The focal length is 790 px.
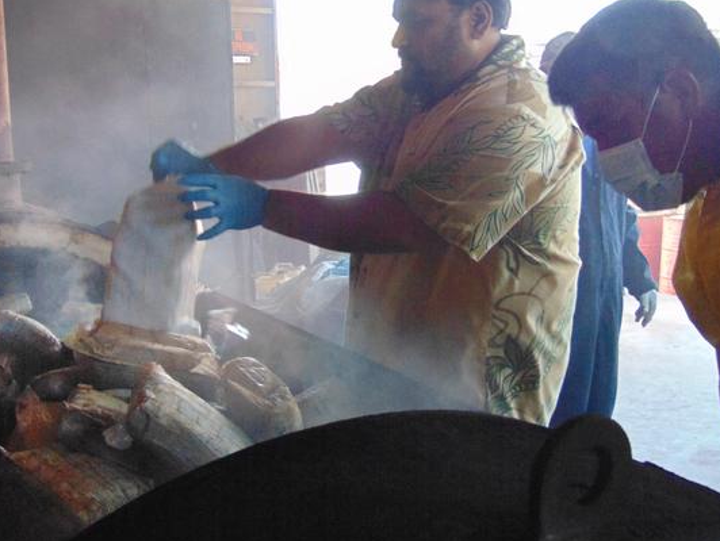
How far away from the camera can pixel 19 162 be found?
2.78m

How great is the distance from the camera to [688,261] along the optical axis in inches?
57.5

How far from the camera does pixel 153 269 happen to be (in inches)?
62.5

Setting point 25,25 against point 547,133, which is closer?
point 547,133

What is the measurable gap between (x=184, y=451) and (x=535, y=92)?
1.08m

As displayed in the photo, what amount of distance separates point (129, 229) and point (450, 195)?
654 millimetres

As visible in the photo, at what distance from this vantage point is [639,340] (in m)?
6.11

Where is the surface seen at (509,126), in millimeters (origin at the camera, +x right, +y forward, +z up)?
(309, 1617, 298)

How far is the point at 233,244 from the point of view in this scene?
198 inches

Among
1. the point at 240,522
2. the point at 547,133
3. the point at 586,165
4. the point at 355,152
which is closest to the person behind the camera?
the point at 240,522

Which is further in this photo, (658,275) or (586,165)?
(658,275)

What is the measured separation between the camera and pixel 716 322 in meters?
1.44

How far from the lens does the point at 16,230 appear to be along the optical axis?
8.02ft

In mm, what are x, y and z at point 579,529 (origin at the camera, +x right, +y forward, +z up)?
(159, 568, -187)

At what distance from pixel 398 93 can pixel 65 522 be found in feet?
4.51

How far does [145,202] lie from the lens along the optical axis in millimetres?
1612

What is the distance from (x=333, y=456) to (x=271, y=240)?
269 inches

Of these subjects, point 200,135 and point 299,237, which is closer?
point 299,237

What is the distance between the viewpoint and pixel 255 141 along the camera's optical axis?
2.16 meters

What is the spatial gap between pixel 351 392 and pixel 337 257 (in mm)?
4099

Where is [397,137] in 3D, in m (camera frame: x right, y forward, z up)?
(0.10, 2.01, 0.34)

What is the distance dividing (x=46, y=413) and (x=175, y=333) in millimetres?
307

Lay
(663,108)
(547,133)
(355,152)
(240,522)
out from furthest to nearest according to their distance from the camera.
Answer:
1. (355,152)
2. (547,133)
3. (663,108)
4. (240,522)
